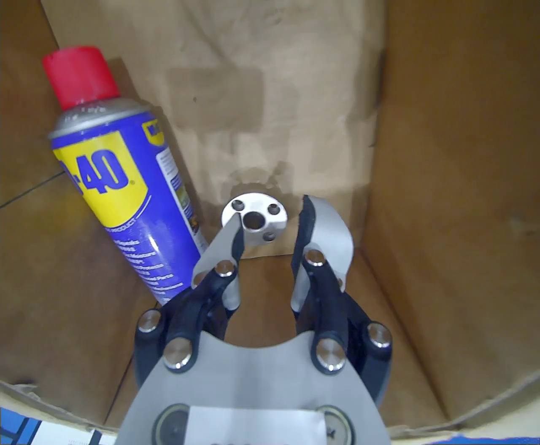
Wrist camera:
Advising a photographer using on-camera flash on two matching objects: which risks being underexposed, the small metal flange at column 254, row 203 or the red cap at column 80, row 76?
the small metal flange
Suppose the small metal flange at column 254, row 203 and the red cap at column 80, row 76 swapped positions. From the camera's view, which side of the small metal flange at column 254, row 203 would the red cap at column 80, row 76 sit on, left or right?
right
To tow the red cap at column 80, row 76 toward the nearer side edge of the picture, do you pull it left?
yes
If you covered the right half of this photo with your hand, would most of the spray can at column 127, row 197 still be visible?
yes
